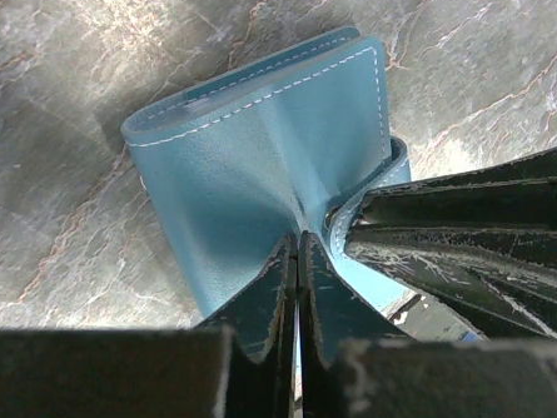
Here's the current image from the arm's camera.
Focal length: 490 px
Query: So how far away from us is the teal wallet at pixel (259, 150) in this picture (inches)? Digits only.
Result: 5.0
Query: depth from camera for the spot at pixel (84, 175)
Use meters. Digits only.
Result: 0.126
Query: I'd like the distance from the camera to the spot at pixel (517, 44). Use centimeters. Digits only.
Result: 19.8
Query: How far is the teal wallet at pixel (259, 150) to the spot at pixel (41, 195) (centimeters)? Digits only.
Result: 5.4
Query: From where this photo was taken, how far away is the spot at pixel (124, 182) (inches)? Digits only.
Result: 5.2
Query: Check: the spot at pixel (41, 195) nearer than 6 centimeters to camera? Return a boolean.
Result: false
